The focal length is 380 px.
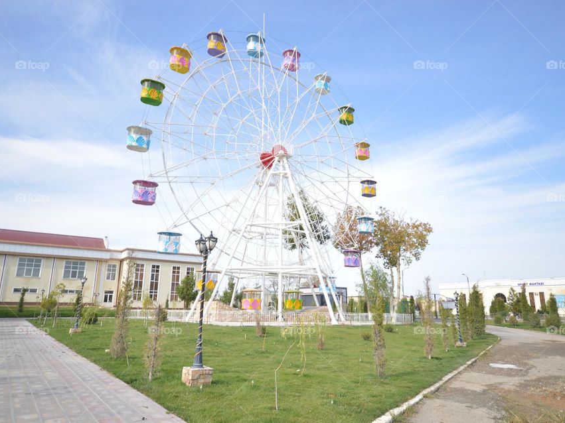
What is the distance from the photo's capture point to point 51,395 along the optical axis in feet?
24.7

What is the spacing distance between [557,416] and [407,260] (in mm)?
31985

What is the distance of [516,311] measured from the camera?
47.2 metres

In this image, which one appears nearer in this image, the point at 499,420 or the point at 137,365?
the point at 499,420

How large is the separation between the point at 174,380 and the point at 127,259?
46333mm

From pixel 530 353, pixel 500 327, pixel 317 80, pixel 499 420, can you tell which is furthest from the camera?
pixel 500 327

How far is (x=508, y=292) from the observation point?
69.8m

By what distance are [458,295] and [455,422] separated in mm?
20650

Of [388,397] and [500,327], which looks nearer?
[388,397]

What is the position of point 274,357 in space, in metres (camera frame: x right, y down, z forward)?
(-0.28, 5.05, 13.16)

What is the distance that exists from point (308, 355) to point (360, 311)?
80.2ft

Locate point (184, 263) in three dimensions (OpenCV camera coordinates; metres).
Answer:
(-14.63, 7.77, 56.68)

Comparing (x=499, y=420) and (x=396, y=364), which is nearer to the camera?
(x=499, y=420)

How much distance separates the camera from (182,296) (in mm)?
45135

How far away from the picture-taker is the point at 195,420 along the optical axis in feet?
20.5

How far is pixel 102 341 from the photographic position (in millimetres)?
16297

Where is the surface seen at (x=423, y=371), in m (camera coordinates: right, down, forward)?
(4.18, 4.76, 11.26)

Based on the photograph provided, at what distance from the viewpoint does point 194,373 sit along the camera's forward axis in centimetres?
851

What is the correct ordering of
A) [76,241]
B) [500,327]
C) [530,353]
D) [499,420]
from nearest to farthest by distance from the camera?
1. [499,420]
2. [530,353]
3. [500,327]
4. [76,241]

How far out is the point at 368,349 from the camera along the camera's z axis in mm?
15806

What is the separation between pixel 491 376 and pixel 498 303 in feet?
160

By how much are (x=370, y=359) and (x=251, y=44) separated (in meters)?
20.4

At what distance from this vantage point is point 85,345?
1472 cm
